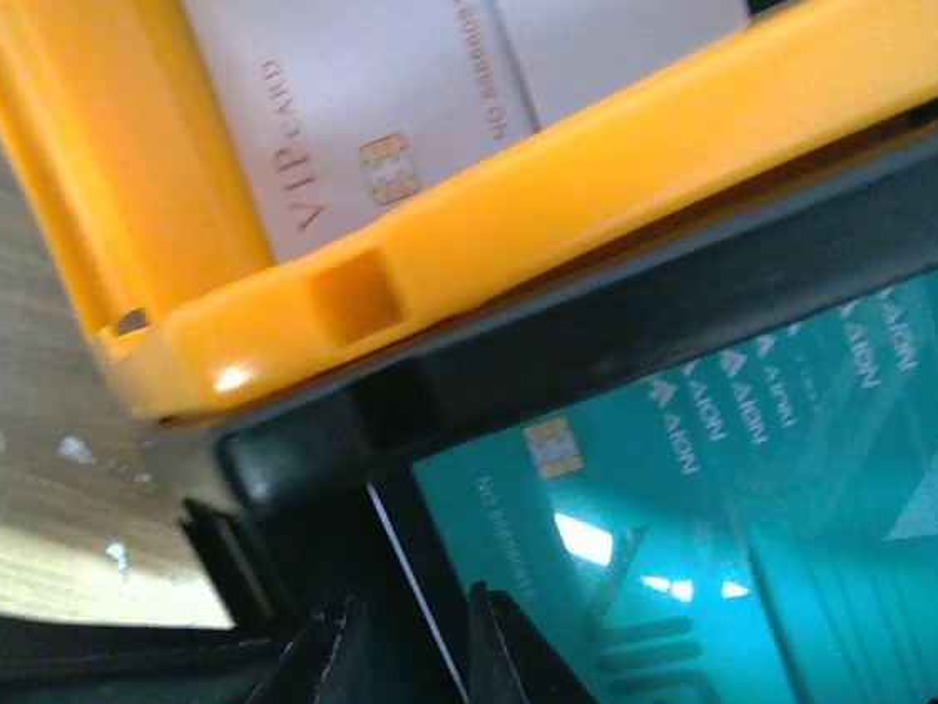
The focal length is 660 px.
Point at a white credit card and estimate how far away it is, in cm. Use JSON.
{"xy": [358, 104], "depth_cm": 11.8}
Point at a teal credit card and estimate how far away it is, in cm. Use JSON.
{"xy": [719, 530], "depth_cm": 11.9}
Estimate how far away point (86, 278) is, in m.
0.093
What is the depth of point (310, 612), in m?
0.104
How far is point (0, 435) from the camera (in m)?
0.151
